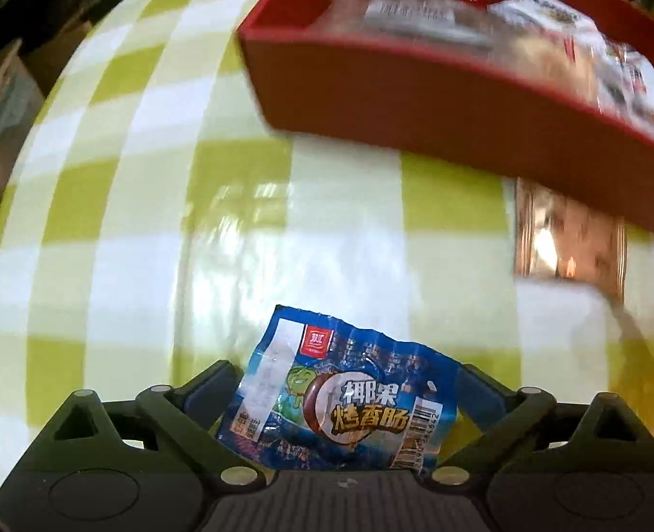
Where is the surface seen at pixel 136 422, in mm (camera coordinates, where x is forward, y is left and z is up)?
(81, 53, -42)

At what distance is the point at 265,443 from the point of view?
0.13 m

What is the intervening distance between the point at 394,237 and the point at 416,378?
0.216 ft

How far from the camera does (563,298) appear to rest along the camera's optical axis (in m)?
0.15

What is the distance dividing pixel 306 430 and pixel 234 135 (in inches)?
6.07

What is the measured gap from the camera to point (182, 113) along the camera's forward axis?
0.638 feet

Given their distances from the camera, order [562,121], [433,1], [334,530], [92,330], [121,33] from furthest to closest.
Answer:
[121,33]
[92,330]
[433,1]
[562,121]
[334,530]

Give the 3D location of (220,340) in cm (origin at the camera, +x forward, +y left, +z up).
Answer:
(15.5, 4.8, -3.3)

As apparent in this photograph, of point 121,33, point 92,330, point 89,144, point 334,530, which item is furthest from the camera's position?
point 121,33

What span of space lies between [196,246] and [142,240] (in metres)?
0.03

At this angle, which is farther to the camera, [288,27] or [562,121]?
[288,27]

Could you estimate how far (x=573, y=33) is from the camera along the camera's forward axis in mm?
150

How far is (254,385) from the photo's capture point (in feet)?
0.44

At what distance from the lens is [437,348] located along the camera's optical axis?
15.0 centimetres

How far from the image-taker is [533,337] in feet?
0.48

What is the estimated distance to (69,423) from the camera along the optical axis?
0.226 ft

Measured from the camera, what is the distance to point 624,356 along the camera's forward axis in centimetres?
14.0

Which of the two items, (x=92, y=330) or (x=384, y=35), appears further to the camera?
(x=92, y=330)

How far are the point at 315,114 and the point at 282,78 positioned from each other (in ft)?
0.09

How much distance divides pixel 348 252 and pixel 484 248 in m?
0.07

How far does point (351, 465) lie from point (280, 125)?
163mm

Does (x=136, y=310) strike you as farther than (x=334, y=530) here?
Yes

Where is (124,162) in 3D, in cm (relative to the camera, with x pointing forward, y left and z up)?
(18.7, 12.3, 6.4)
